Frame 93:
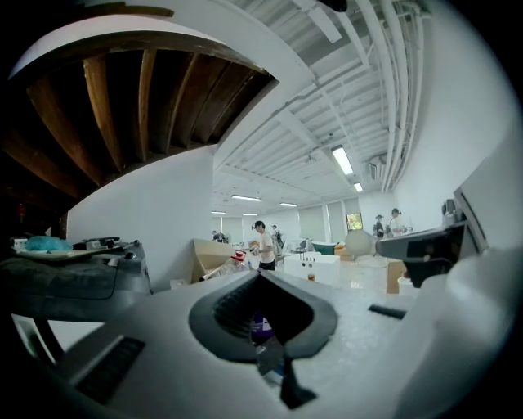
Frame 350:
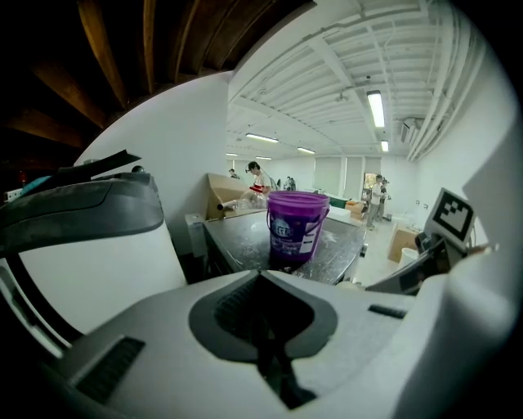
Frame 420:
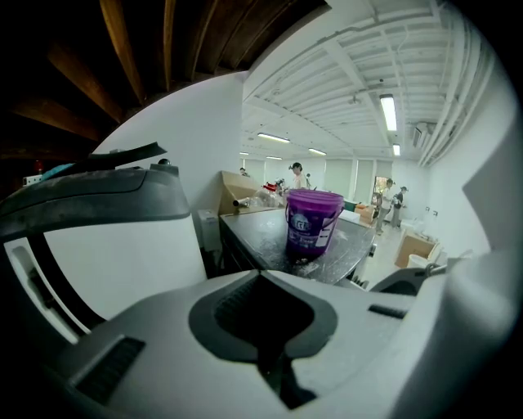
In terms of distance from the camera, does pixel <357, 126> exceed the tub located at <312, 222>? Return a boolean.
true
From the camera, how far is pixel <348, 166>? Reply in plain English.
Somewhere near 4.50 metres.
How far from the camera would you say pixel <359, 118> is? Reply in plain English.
Maybe 1.92 metres.
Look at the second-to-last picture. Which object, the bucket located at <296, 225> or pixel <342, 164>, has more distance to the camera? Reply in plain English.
I think pixel <342, 164>.
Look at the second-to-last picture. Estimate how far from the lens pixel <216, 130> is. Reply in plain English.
Roughly 1.28 metres from the viewpoint.
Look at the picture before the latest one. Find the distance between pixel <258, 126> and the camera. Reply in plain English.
Somewhere near 3.11 metres.
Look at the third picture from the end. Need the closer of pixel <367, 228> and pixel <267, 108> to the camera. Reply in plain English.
Pixel <267, 108>, by the look of it.
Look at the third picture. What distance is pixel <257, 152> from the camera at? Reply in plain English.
It's roughly 5.01 metres from the lens.
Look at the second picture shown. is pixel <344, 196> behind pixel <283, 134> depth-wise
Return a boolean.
true
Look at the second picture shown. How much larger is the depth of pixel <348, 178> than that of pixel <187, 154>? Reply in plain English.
Close to 3.44 metres.
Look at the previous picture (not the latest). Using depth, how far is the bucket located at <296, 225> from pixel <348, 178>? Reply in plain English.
Estimated: 5.89 metres.
